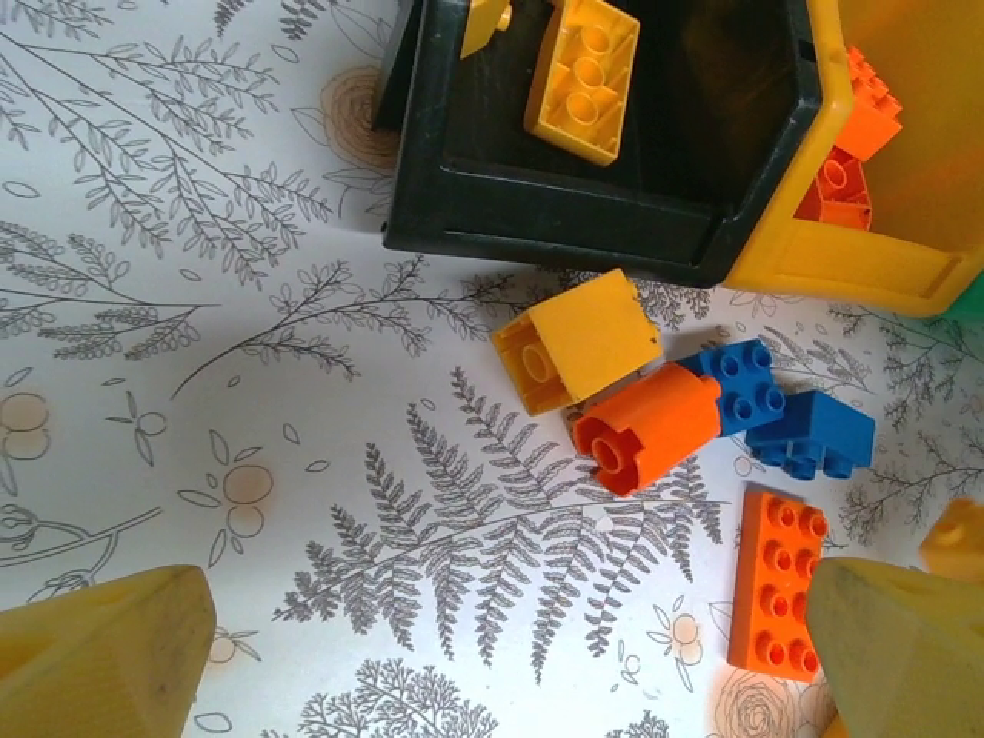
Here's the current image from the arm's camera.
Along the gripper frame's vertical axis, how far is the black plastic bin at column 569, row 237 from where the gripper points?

For the arm to point straight at the black plastic bin at column 569, row 237, its up/down shift in the tool frame is 0.027 m up.

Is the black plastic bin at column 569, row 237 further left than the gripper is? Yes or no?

no

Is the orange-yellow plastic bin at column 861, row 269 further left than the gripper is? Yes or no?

no

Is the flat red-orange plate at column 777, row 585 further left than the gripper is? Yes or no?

no

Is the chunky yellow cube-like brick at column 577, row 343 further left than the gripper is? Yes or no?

no

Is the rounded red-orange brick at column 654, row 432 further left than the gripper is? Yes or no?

no

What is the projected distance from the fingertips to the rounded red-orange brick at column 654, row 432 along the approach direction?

The rounded red-orange brick at column 654, row 432: 0.091 m.

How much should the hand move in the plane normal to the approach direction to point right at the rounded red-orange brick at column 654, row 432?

It's 0.047 m right and 0.028 m down in the gripper's frame.

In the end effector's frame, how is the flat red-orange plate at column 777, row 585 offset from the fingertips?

In the gripper's own frame, the offset from the fingertips to the flat red-orange plate at column 777, row 585 is 0.101 m right, 0.095 m down and 0.094 m forward.

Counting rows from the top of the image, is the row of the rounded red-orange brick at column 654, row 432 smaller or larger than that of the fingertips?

The row number is smaller for the rounded red-orange brick at column 654, row 432.

